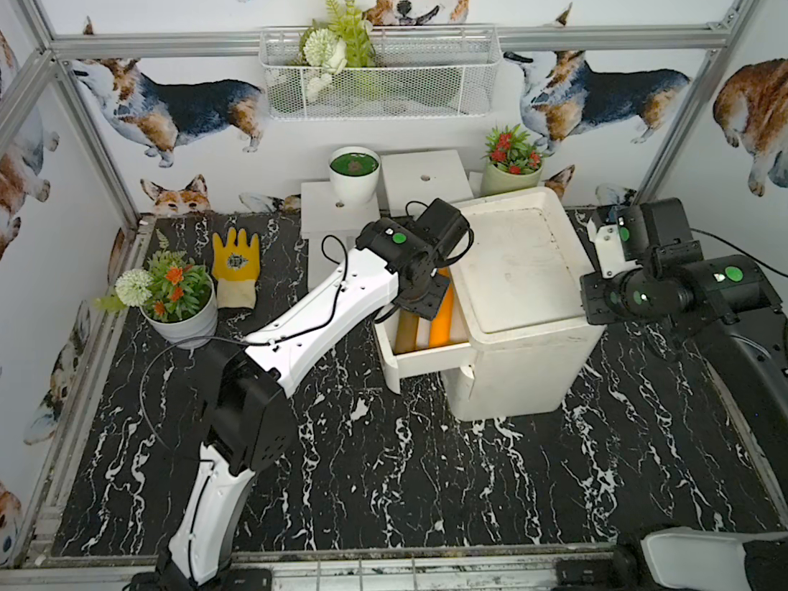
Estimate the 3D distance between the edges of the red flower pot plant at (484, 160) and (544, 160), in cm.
10.7
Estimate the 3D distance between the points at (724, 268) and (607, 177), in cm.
78.0
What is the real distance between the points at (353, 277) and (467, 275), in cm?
29.1
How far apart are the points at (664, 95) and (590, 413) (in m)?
0.64
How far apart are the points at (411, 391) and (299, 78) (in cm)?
56.8
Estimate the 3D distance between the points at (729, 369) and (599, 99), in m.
0.73
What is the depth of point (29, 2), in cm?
86.4
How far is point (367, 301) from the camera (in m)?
0.58
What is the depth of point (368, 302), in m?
0.58
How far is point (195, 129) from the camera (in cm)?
109.9
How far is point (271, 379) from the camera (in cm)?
50.9
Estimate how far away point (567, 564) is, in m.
0.78
